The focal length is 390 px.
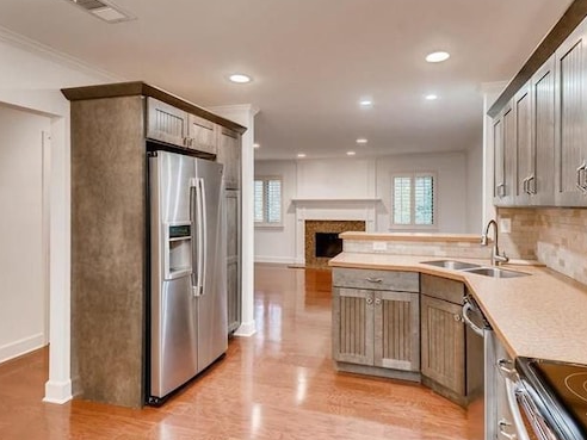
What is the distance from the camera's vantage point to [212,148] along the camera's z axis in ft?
11.8

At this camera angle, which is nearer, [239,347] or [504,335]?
[504,335]

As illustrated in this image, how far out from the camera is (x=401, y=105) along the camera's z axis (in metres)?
4.15

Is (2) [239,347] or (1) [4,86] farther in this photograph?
(2) [239,347]

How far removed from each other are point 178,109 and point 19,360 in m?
2.76

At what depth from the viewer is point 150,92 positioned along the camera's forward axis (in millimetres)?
2690

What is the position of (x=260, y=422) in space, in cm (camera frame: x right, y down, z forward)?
(-21, 130, 254)

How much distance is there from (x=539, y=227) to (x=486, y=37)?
1.52 m

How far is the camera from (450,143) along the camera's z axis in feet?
22.3

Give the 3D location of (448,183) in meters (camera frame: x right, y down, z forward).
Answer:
(3.21, -0.77, 8.06)

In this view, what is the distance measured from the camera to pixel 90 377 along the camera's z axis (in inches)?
112

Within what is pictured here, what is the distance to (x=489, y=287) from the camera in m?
2.18

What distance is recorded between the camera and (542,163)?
2032 millimetres

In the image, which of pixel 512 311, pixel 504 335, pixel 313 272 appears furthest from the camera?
pixel 313 272

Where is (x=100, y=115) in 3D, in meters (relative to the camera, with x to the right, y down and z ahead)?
(-1.35, -0.74, 2.74)

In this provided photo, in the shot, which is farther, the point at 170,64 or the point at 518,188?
the point at 170,64

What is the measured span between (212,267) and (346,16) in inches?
85.6

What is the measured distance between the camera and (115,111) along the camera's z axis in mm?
2704

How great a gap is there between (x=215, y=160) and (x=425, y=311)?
2.27 meters

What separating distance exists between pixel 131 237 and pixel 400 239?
234 cm

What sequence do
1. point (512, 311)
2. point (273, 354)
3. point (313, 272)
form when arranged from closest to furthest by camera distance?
point (512, 311)
point (273, 354)
point (313, 272)

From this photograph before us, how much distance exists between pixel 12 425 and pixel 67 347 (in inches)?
20.6

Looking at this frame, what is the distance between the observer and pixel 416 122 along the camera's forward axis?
5.03 meters
